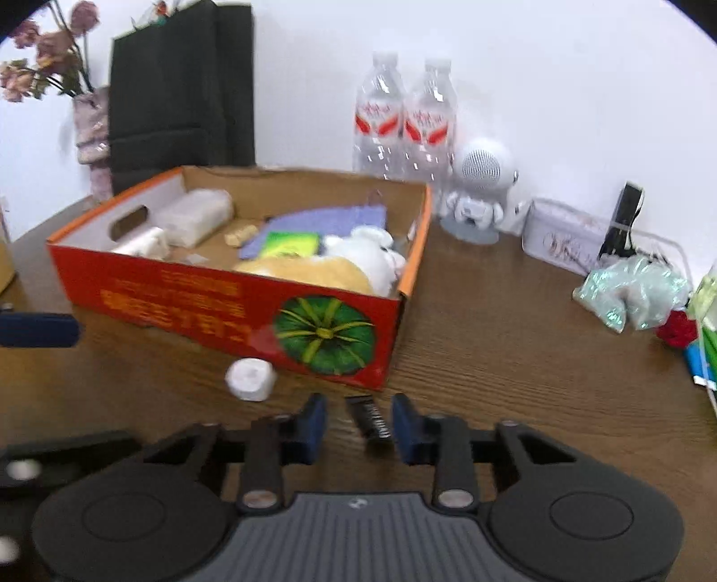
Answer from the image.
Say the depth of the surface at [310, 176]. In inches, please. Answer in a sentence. The distance between the lens and the surface at [310, 176] is 13.6 in.
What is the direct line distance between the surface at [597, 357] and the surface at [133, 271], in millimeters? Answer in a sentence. The surface at [597, 357] and the surface at [133, 271] sit about 368 mm from each other.
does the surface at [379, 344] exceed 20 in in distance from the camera no
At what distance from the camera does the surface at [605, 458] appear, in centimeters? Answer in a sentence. Measured from the camera, the surface at [605, 458] is 16.1 cm away.
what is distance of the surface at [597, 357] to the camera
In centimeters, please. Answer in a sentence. The surface at [597, 357] sits 23.7 cm from the camera.
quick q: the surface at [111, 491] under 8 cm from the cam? yes
